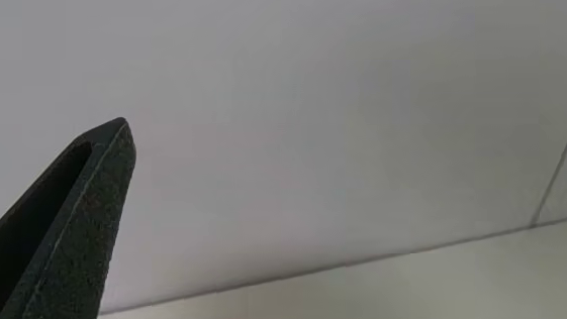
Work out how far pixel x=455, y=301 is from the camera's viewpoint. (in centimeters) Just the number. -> 38.3
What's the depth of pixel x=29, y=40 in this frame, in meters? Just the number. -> 0.240
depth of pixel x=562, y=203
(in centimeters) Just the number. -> 41.2
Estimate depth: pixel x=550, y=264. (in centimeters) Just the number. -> 40.0
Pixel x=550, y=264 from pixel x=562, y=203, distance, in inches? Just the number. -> 1.7
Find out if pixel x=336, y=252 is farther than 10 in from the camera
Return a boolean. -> true
